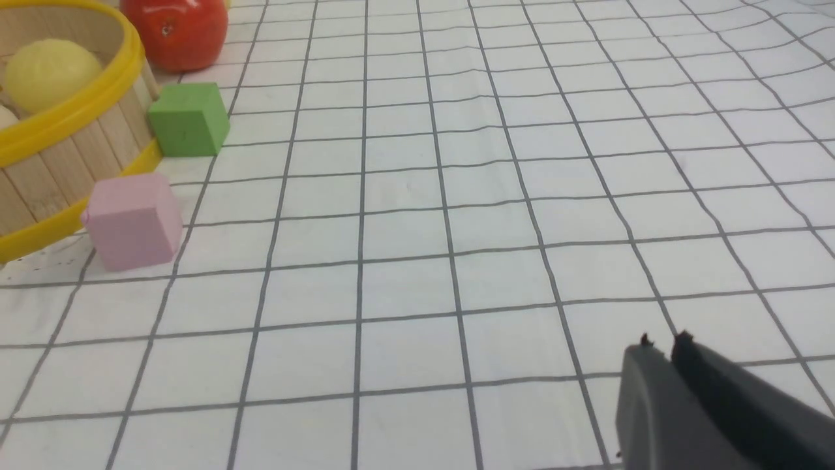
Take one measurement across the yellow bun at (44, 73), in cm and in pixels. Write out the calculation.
Actual span ≈ 5.4 cm
Endpoints: (9, 96), (84, 48)
Span in pixels = √((84 − 9)² + (96 − 48)²) = 89 px
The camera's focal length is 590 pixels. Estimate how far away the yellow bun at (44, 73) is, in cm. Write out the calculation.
Distance from the camera = focal length × actual span / span in pixels = 590 × 5.4 / 89 = 35.8 cm
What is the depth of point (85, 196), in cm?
33.5
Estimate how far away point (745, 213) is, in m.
0.326
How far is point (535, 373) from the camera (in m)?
0.255
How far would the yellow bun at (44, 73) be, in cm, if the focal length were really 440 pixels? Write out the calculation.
Distance from the camera = focal length × actual span / span in pixels = 440 × 5.4 / 89 = 26.7 cm
